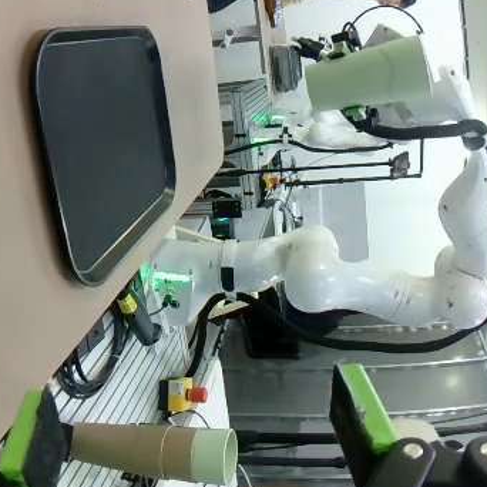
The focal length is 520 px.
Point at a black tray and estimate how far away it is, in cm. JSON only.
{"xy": [100, 110], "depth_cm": 57.5}
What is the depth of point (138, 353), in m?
1.004
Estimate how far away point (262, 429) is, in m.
3.430
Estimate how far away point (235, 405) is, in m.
3.617
